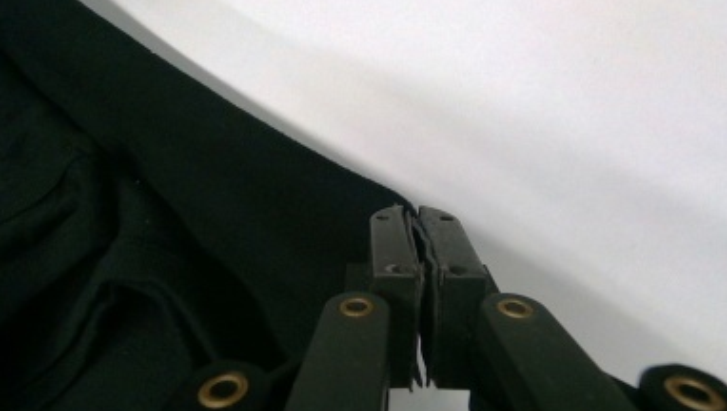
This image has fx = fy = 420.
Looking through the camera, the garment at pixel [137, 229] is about 197 mm away.
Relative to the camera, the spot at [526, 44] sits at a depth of 217 mm.
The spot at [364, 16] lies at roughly 243 mm from the camera.
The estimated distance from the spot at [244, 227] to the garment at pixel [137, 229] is 52 mm.
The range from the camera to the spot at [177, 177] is 211 mm.
